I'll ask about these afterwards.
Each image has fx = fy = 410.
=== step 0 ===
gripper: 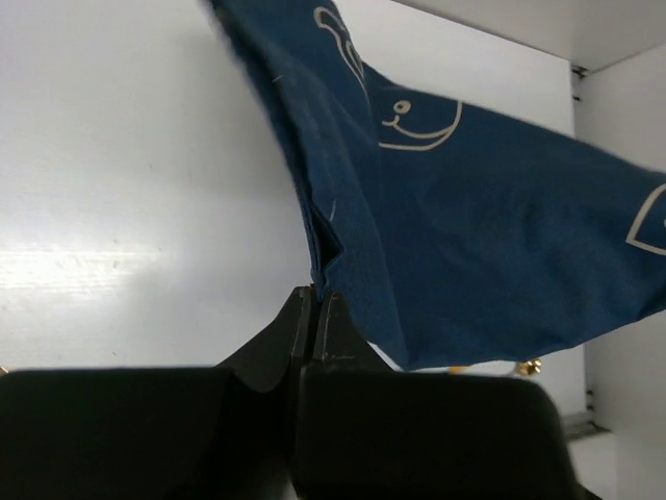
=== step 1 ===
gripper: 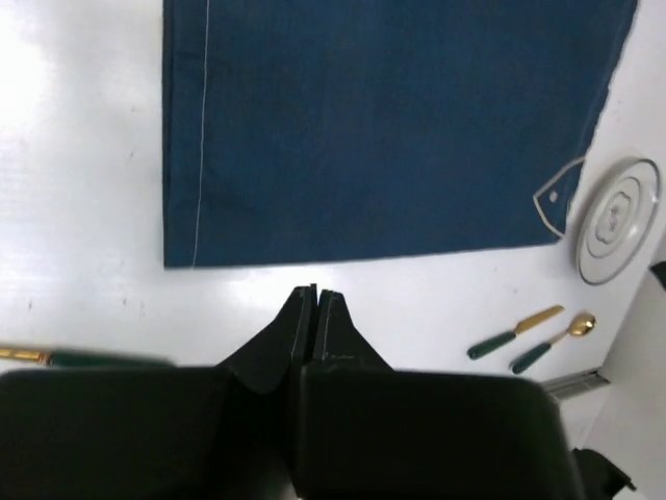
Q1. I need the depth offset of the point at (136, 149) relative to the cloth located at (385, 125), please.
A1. -0.079 m

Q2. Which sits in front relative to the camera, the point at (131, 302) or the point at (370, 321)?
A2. the point at (131, 302)

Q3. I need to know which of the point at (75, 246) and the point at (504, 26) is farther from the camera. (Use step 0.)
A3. the point at (504, 26)

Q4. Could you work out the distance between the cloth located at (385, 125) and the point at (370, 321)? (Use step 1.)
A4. 0.182 m

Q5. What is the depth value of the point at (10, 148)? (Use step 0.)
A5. 0.423 m

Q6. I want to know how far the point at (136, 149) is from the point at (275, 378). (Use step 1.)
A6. 0.216 m

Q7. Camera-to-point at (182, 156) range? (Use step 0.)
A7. 0.496 m

